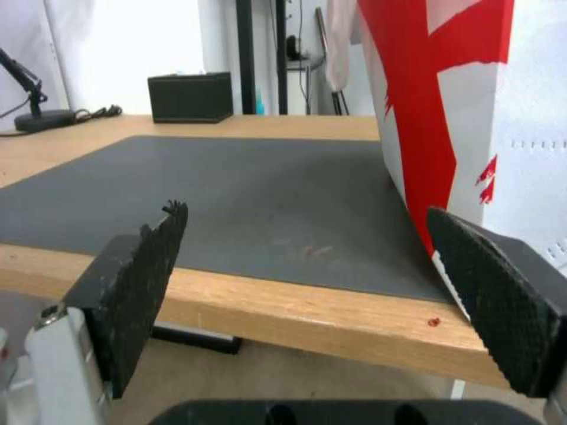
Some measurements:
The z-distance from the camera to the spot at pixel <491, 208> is 0.19 metres.
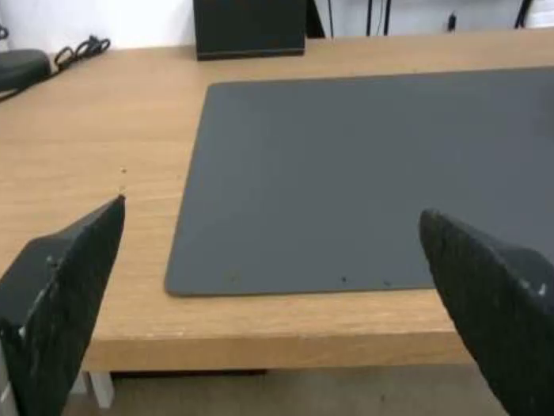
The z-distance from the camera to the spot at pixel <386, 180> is 0.37 metres.
